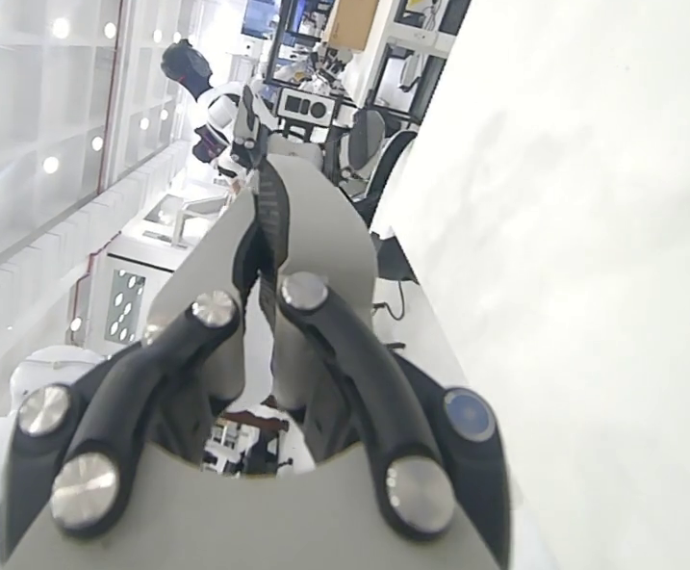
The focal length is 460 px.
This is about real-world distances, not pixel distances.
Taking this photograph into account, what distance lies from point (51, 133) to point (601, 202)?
523.8cm

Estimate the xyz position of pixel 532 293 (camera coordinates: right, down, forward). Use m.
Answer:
(0.141, 0.001, 0.374)

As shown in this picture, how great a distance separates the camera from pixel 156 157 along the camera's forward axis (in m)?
5.328

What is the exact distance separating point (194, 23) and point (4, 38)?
2.485m

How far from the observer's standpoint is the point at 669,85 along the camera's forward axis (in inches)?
11.11

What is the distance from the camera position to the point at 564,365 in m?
0.329

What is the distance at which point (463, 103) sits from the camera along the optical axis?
56.1 cm

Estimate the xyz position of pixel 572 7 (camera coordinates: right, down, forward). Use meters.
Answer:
(0.199, -0.246, 0.380)

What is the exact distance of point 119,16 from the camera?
14.311 ft

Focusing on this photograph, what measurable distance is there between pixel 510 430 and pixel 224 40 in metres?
5.962

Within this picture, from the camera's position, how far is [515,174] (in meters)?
0.424

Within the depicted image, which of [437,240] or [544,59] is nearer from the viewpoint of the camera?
[544,59]

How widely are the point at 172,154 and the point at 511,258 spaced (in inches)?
230.55

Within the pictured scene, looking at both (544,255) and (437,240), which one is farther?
(437,240)

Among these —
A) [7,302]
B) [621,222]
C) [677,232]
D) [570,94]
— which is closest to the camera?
[677,232]

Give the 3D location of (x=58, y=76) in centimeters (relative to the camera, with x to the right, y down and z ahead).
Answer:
(-303.7, -219.8, 383.9)

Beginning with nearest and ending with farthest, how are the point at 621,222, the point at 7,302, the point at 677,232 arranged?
1. the point at 677,232
2. the point at 621,222
3. the point at 7,302

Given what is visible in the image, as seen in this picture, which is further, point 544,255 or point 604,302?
point 544,255

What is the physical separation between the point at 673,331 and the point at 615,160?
0.389 ft

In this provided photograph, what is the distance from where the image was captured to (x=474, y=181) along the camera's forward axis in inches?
19.59

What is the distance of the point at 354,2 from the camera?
1580mm

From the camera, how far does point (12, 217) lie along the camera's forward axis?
3.947 m

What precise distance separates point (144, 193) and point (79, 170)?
931mm
